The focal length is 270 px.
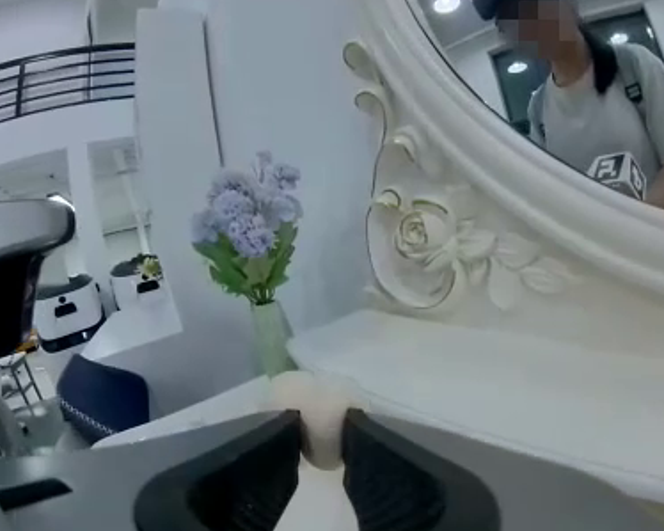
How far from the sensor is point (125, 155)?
2.766 m

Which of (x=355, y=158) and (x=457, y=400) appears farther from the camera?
(x=355, y=158)

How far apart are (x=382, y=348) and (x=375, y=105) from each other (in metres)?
0.254

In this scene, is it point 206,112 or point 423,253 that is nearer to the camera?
point 423,253

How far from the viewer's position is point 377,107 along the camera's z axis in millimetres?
265

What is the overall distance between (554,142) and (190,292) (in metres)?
0.891

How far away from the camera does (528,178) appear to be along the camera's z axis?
6.51 inches

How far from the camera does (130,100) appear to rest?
247.8cm

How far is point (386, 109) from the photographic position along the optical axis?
257 mm

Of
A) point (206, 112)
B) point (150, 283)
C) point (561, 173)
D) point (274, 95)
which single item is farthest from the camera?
point (150, 283)

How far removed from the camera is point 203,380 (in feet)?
2.627

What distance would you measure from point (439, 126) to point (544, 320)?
18.6 centimetres

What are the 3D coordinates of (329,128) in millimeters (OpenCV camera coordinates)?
(-4, -200, 371)

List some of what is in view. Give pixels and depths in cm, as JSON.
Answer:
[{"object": "sponge", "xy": [316, 404], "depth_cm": 10.6}]

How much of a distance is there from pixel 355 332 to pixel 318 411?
198 millimetres

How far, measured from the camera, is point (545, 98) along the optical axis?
0.171 meters

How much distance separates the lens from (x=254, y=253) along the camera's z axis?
0.850 ft

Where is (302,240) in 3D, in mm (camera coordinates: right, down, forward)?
(-56, -48, 515)
